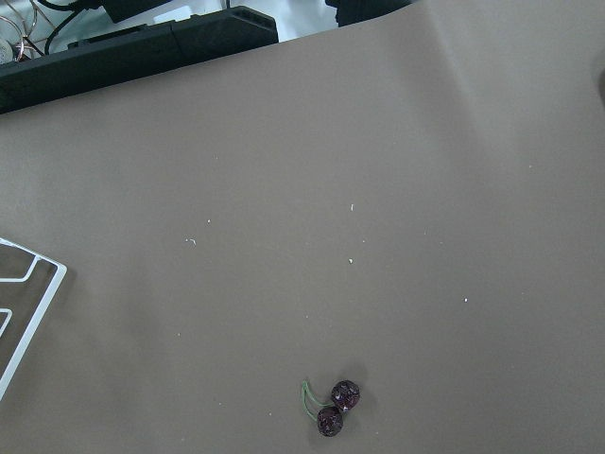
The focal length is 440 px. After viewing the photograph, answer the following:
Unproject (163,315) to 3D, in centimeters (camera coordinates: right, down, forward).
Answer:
(-13.6, 8.3, 42.7)

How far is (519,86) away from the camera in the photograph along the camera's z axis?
0.474 m

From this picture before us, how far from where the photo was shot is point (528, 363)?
414 millimetres

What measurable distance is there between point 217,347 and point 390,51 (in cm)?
36.2

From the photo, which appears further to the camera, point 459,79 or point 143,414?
point 459,79

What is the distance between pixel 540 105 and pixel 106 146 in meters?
0.463

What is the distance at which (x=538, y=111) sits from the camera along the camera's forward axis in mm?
467

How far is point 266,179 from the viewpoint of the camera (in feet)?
1.492

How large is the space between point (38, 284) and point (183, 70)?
26.7 cm

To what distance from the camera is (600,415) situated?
0.404 m

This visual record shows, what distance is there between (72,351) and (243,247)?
0.191m

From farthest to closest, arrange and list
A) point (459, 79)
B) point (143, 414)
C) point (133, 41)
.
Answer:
point (459, 79), point (133, 41), point (143, 414)

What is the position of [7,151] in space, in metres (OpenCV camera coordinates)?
(-0.314, -0.083, 0.464)

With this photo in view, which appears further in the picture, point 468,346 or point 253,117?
point 253,117

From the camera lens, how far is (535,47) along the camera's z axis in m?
0.483

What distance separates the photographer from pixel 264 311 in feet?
1.401

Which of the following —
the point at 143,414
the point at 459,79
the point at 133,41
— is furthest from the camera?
the point at 459,79

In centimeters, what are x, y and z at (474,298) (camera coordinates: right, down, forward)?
(16.6, 6.7, 42.7)

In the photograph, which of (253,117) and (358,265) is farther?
(253,117)

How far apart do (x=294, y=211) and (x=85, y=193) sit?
217mm

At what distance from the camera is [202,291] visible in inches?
16.99

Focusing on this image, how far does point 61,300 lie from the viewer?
43.1 cm

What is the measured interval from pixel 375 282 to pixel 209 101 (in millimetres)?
259
